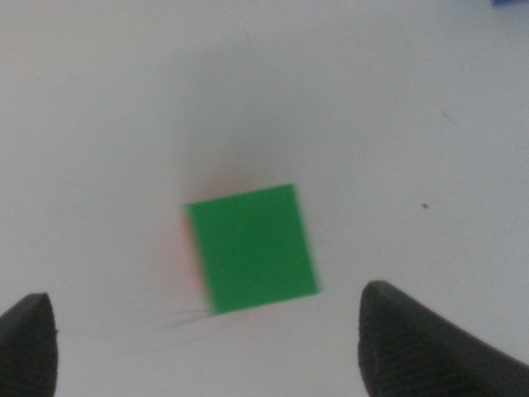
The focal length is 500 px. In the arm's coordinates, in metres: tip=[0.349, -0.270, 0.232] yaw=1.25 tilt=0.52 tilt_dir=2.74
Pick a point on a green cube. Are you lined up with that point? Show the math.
Green cube: at (251, 247)
Going straight down, the gripper lands at: (203, 299)
Error right in the image: about 0.020 m
Error up in the image: about 0.019 m
Image right, in the arm's axes = (cos(yaw), sin(yaw)) = (cos(1.25), sin(1.25)) = (0.315, 0.949)
Image up, in the arm's axes = (-sin(yaw), cos(yaw)) = (-0.949, 0.315)
Move = error right * image right + error up * image up = 0.020 * (0.315, 0.949) + 0.019 * (-0.949, 0.315) = (-0.012, 0.025) m
Target = tip + move = (0.349, -0.270) + (-0.012, 0.025) = (0.337, -0.245) m
Distance to move = sqrt((-0.012)^2 + 0.025^2) = 0.028 m
Lined up (within 0.02 m)? 0.028 >= 0.02, so no
